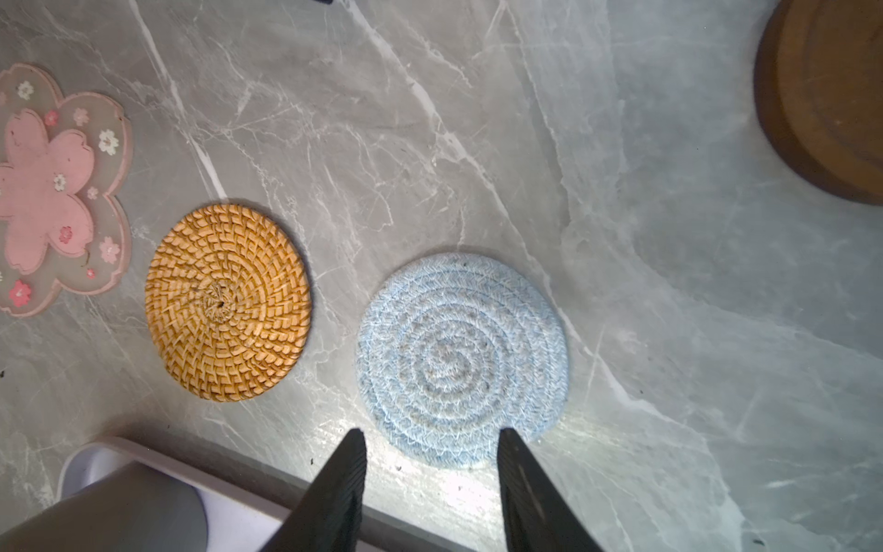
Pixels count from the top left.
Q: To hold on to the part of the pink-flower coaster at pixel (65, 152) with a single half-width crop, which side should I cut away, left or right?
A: right
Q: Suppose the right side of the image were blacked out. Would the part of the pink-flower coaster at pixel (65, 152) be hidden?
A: no
